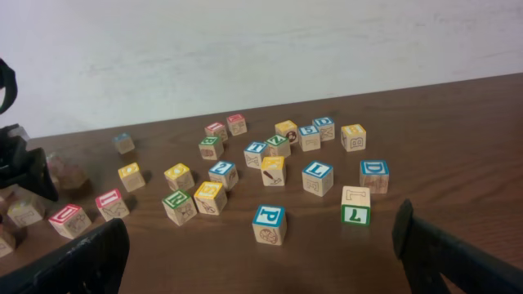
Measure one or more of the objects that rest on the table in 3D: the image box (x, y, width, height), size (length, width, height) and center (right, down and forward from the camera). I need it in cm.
- wooden alphabet block: [253, 205, 34, 40]; [3.2, 2.7, 3.2]; [1.1, 8.8, 29.6] cm
- wooden alphabet block: [342, 186, 28, 39]; [2.9, 2.8, 3.2]; [10.6, 6.8, 30.2] cm

